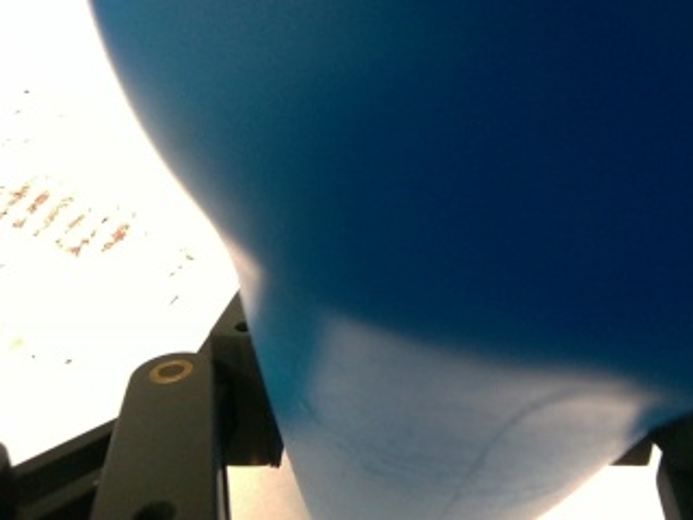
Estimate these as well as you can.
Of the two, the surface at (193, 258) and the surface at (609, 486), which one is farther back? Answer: surface at (193, 258)
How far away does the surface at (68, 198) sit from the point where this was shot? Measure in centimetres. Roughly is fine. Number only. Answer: 22
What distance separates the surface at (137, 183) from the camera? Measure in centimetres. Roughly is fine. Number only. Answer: 23
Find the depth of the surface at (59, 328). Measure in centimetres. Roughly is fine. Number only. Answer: 18
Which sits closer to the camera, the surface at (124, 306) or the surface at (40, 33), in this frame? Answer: surface at (124, 306)
